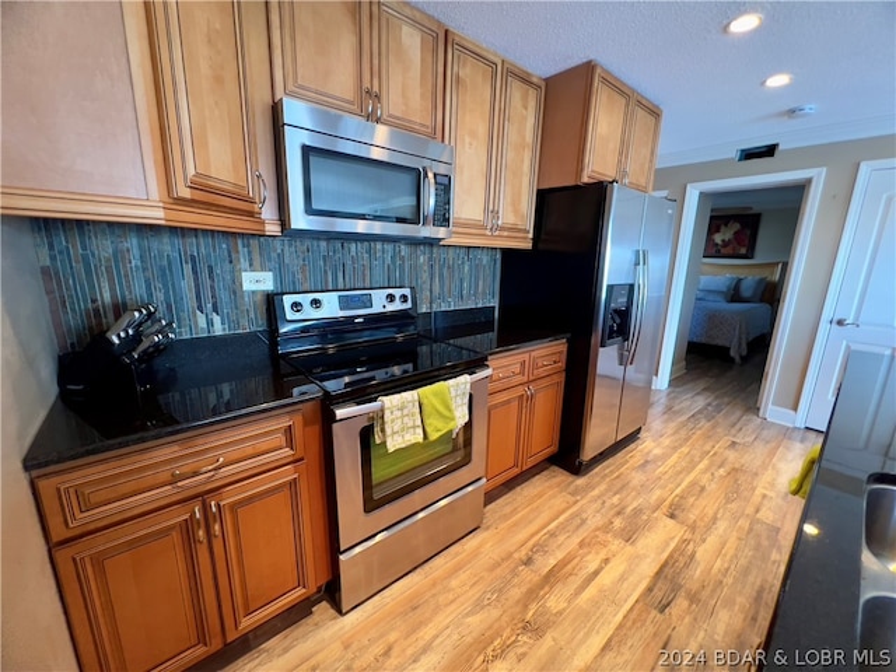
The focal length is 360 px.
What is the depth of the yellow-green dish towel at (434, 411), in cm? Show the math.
Edges: (433, 384), (442, 436)
Physical size ≈ 20.4 cm
Apparent size = √((442 - 433)² + (436 - 384)²) = 53 px
Depth = focal length × physical size / apparent size = 360 × 20.4 / 53 = 138.6 cm
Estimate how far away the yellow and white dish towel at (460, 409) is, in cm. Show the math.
Edges: (453, 378), (459, 432)
Physical size ≈ 22.1 cm
Apparent size = √((459 - 453)² + (432 - 378)²) = 54 px
Depth = focal length × physical size / apparent size = 360 × 22.1 / 54 = 147.3 cm
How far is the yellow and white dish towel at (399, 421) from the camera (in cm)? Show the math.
Edges: (399, 393), (399, 449)
Physical size ≈ 20.0 cm
Apparent size = 449 - 393 = 56 px
Depth = focal length × physical size / apparent size = 360 × 20.0 / 56 = 128.6 cm
